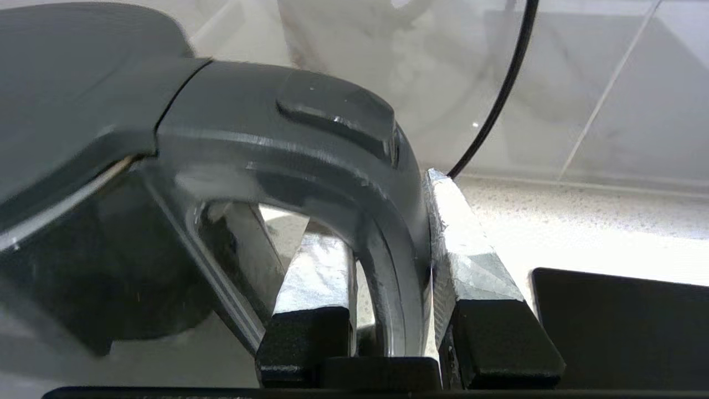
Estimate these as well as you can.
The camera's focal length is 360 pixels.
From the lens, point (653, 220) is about 0.337 m away.
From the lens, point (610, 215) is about 0.343 m away.
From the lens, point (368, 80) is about 0.301 m away.
